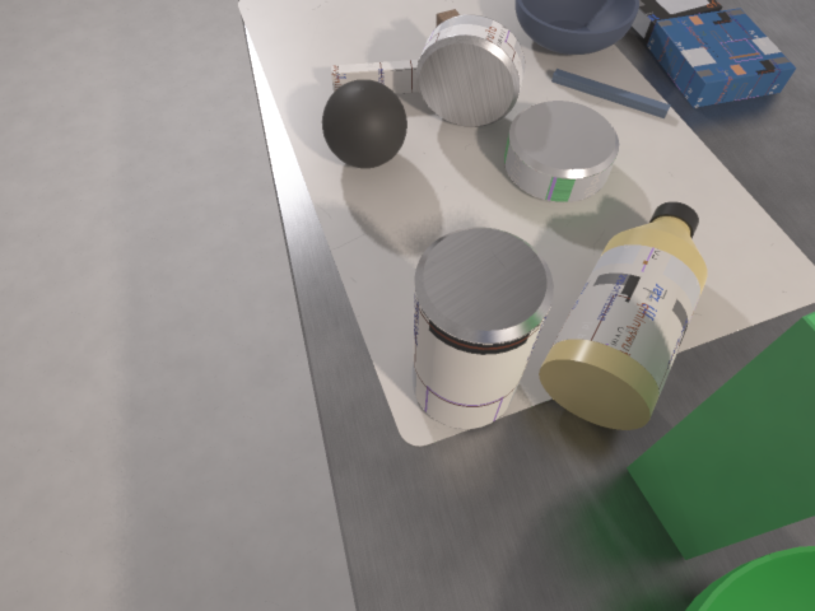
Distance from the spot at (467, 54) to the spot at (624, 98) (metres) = 0.163 metres
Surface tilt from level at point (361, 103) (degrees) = 22°
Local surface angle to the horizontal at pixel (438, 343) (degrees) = 90°
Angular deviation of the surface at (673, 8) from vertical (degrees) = 90°
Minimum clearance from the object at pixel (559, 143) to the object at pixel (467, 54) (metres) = 0.008 metres
